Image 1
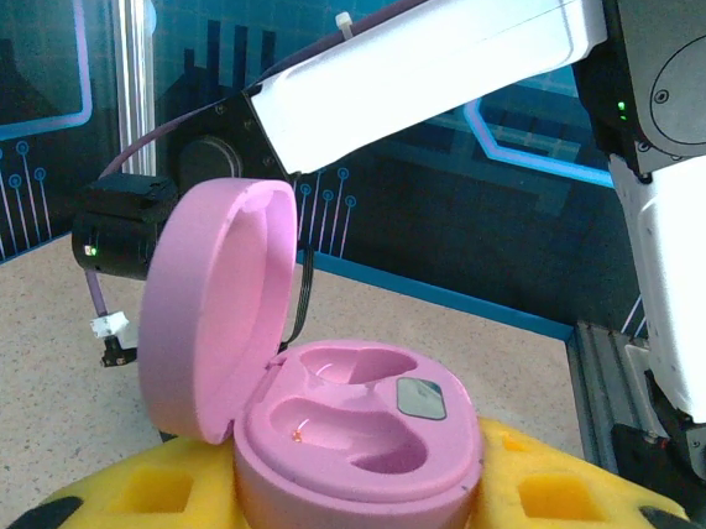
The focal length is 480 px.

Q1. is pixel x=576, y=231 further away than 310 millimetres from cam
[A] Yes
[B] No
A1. [A] Yes

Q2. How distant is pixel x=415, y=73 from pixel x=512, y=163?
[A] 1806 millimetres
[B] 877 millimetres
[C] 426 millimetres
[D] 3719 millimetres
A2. [C] 426 millimetres

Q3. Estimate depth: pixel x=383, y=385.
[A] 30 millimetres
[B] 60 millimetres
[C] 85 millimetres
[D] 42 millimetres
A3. [C] 85 millimetres

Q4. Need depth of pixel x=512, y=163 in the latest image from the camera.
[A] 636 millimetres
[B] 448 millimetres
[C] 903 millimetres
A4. [A] 636 millimetres

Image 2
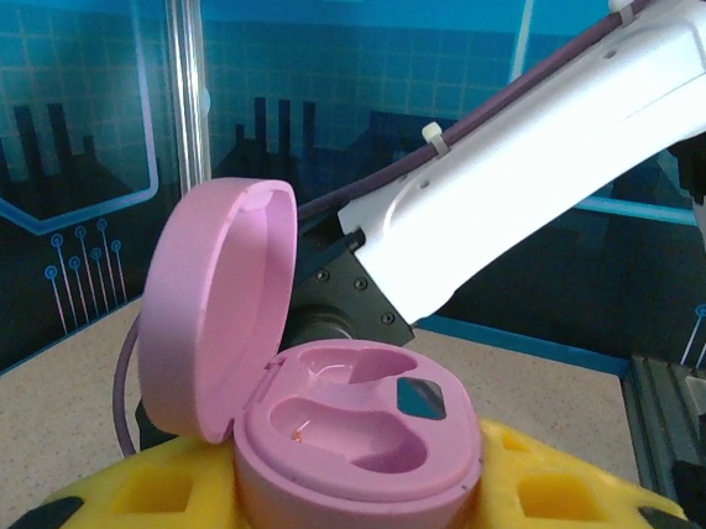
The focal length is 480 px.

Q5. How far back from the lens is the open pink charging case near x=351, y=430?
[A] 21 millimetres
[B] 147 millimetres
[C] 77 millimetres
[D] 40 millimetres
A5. [C] 77 millimetres

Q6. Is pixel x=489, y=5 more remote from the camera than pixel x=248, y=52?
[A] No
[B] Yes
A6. [A] No

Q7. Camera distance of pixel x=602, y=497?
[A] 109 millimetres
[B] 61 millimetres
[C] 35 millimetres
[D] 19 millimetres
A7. [B] 61 millimetres

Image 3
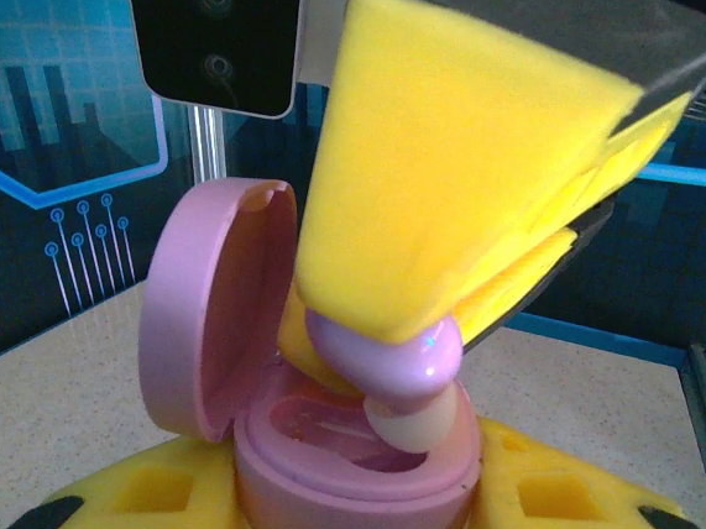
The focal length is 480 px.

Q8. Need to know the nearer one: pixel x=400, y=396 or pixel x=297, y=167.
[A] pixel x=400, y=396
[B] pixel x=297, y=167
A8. [A] pixel x=400, y=396

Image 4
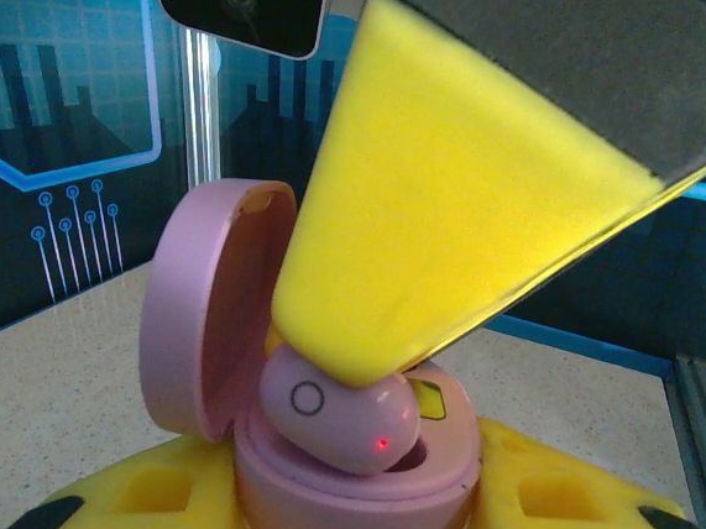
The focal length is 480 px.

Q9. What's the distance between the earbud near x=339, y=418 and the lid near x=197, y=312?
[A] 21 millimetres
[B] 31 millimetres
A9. [A] 21 millimetres

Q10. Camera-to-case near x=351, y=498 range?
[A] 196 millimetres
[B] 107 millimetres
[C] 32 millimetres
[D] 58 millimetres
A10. [D] 58 millimetres

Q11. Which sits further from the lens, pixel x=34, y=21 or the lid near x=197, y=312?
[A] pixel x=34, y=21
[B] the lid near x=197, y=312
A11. [A] pixel x=34, y=21

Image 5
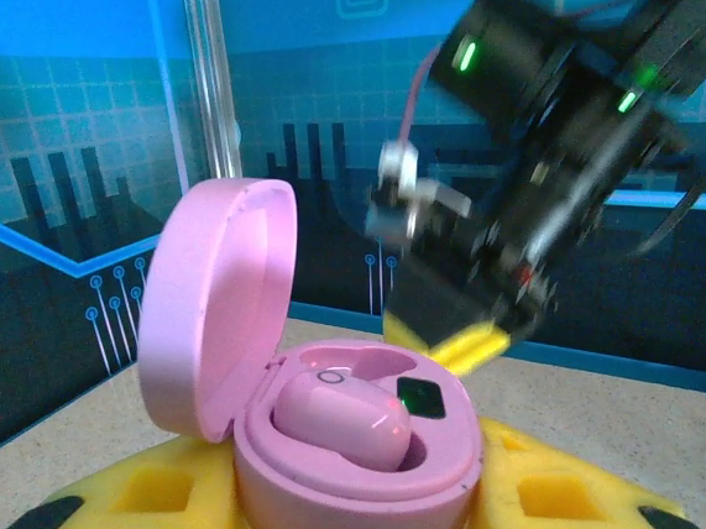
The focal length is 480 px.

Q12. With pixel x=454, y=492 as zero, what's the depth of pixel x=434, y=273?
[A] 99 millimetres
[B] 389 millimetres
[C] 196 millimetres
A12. [C] 196 millimetres

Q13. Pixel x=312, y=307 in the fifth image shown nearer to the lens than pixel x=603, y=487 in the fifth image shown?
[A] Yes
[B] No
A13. [B] No

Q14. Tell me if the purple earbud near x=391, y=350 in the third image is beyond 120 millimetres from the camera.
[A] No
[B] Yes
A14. [A] No

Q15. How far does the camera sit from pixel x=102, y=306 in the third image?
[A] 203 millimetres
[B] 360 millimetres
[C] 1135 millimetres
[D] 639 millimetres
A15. [D] 639 millimetres

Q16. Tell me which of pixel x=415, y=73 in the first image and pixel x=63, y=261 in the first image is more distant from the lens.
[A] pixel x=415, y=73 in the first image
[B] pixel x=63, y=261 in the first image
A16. [B] pixel x=63, y=261 in the first image

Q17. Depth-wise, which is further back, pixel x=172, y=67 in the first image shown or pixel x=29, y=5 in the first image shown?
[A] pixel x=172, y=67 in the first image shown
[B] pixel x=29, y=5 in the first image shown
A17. [A] pixel x=172, y=67 in the first image shown

